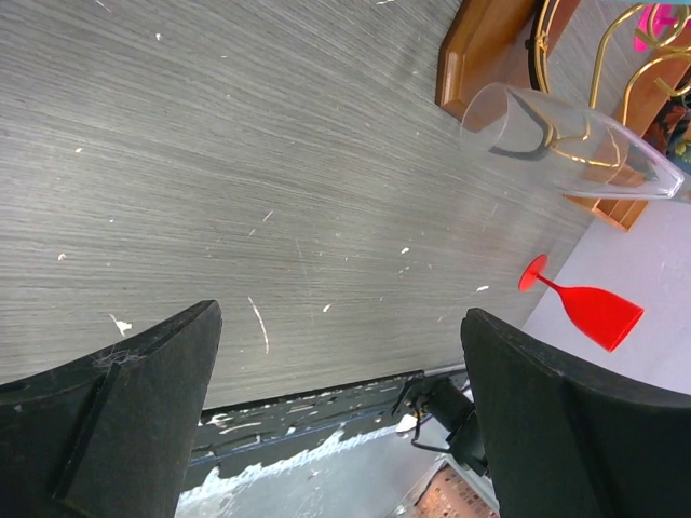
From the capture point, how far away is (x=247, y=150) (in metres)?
0.282

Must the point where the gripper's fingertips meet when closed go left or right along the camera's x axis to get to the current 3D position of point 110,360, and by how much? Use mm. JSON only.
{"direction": "left", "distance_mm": 48}

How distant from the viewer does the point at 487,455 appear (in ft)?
0.403

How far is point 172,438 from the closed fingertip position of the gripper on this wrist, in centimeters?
6.6

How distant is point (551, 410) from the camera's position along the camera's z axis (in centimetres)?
8.5

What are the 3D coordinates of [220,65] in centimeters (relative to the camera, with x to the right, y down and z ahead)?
(-7.2, -11.4, 24.4)

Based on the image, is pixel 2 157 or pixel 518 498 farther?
pixel 2 157

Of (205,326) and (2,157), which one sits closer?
(205,326)

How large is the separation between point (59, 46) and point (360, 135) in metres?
0.201

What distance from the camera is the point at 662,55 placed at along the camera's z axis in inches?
22.34

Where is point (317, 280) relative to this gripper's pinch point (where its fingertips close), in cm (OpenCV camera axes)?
(-2.3, 0.1, 24.6)

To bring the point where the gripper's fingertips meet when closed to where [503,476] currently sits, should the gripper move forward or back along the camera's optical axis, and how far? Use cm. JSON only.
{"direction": "back", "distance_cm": 4.0}

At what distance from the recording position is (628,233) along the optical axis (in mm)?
802

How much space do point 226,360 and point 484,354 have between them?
0.976ft

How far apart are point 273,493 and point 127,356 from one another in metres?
0.551

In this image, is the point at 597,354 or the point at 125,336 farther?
the point at 597,354

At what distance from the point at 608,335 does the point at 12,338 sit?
0.718m

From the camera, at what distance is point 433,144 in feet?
1.296

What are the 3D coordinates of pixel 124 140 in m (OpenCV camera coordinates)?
(-0.123, -0.067, 0.233)

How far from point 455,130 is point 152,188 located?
0.280m

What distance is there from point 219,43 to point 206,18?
0.046 ft

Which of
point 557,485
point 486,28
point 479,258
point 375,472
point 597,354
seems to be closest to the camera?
point 557,485

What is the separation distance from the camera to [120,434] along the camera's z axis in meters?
0.084

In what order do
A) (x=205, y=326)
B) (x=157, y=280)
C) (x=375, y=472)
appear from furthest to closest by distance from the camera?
1. (x=375, y=472)
2. (x=157, y=280)
3. (x=205, y=326)

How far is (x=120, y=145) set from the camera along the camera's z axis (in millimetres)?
233

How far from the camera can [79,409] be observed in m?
0.071

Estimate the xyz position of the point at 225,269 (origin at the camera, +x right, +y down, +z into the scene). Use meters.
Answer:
(-0.092, 0.007, 0.322)
